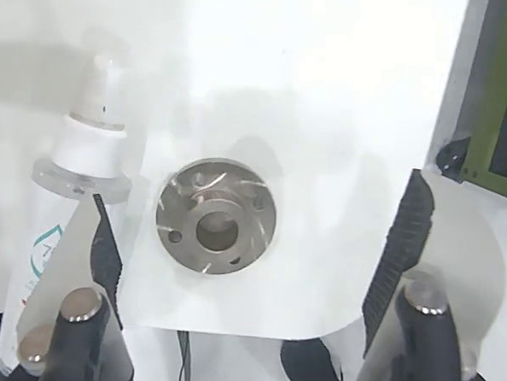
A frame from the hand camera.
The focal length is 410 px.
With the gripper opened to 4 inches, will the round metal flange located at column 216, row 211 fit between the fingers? Yes.
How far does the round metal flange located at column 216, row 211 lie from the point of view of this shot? Approximately 7.3 inches.
